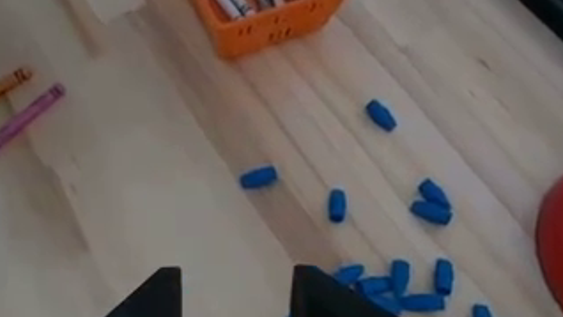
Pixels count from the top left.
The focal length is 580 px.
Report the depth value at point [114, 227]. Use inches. roughly 14.8 in
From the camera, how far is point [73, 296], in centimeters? roughly 35.1 cm
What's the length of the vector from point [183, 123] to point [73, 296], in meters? roughly 0.145 m
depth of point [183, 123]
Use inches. roughly 16.4 in
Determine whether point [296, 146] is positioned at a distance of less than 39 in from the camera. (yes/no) yes
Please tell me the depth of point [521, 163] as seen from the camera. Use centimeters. roughly 43.3 cm
